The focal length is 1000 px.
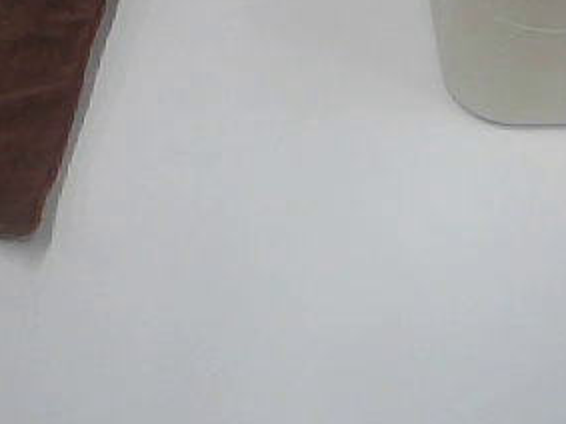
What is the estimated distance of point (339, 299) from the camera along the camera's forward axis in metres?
0.404

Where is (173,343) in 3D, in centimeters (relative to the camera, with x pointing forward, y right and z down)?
(39.3, -4.3, 5.2)

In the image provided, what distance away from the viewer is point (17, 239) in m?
0.427

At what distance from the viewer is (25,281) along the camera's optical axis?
41.4cm

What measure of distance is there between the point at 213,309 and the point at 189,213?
0.163ft

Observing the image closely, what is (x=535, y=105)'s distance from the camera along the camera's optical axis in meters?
0.439

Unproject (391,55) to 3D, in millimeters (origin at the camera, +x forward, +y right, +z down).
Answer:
(485, 52, -75)

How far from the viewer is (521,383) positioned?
378mm

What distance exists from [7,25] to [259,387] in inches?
9.01

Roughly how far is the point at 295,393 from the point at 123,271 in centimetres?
9.1

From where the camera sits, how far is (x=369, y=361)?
0.386 metres

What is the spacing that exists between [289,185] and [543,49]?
0.396 feet

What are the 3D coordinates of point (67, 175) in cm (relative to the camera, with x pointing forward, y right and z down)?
(44.7, -9.5, -1.6)

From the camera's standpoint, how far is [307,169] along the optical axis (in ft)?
1.459

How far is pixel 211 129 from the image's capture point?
460 millimetres

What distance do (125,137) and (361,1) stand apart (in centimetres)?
14.1

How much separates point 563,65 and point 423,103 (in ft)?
0.240

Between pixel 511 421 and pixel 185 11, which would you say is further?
pixel 185 11

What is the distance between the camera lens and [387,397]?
377mm
